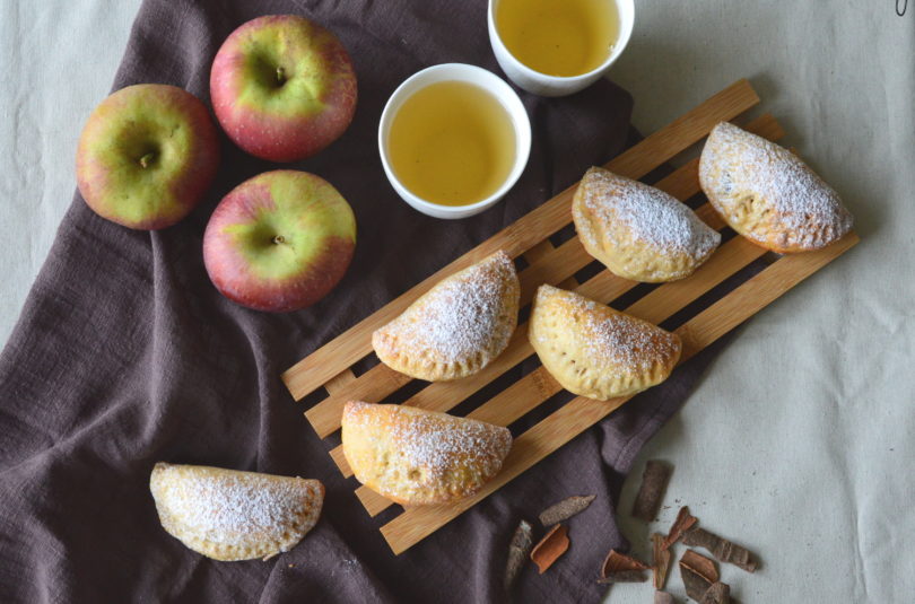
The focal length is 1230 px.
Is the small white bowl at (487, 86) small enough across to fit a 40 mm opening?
No
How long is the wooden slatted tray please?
292 mm
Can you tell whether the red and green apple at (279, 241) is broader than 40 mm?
Yes
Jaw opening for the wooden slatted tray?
111 mm
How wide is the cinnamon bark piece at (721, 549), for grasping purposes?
11 mm
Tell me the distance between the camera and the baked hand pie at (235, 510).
624 mm
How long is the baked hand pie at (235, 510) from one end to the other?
83 mm
